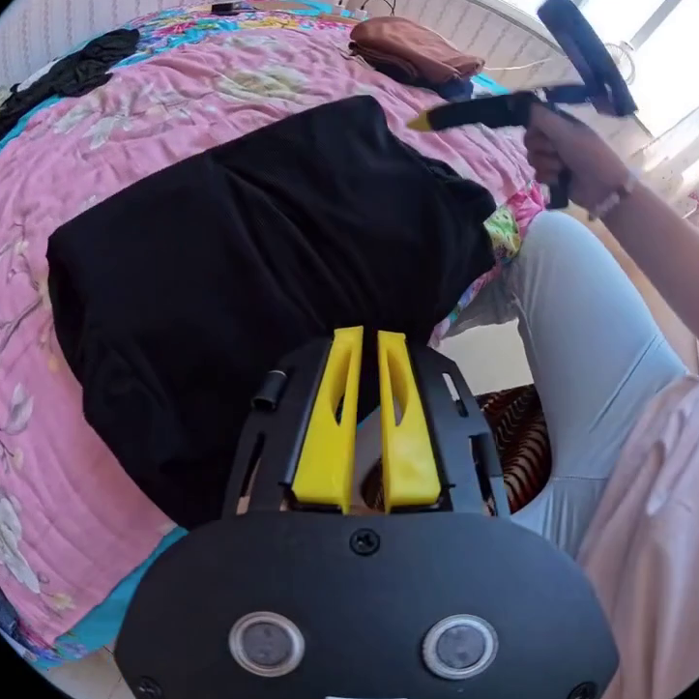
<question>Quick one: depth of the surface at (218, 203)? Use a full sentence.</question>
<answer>The estimated depth of the surface at (218, 203) from the camera is 225 millimeters.</answer>
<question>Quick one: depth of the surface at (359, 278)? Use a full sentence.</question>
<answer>The estimated depth of the surface at (359, 278) from the camera is 249 millimeters.</answer>
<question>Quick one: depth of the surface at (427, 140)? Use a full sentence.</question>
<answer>The estimated depth of the surface at (427, 140) from the camera is 328 millimeters.</answer>
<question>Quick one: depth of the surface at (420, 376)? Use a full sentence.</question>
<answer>The estimated depth of the surface at (420, 376) from the camera is 94 millimeters.</answer>
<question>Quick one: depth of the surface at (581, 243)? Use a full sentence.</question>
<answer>The estimated depth of the surface at (581, 243) from the camera is 290 millimeters.</answer>
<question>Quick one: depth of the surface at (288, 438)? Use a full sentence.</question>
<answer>The estimated depth of the surface at (288, 438) from the camera is 75 millimeters.</answer>
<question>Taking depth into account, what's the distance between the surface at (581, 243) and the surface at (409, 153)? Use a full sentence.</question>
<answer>The direct distance between the surface at (581, 243) and the surface at (409, 153) works out to 288 millimeters.</answer>
